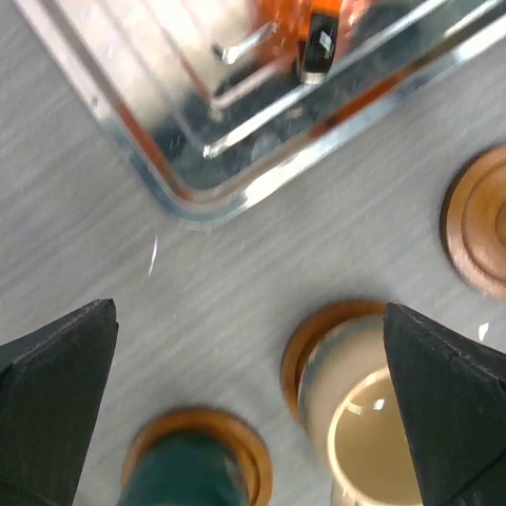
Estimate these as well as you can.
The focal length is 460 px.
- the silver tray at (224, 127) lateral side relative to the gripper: left
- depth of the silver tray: 30.2 centimeters
